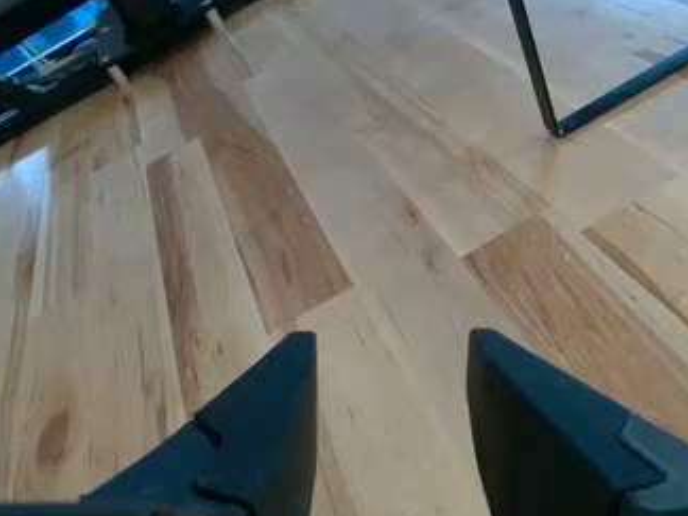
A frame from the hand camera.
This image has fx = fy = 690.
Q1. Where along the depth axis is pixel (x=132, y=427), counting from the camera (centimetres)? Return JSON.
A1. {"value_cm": 29.7}

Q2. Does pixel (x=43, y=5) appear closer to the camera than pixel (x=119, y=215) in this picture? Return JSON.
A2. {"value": false}

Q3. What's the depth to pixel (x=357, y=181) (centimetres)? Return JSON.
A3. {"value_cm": 36.5}

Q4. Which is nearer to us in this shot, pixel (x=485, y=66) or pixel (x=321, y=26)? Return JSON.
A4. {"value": "pixel (x=485, y=66)"}

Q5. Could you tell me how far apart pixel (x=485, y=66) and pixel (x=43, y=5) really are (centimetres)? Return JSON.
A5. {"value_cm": 77.9}

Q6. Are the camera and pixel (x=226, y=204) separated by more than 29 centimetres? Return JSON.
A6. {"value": true}

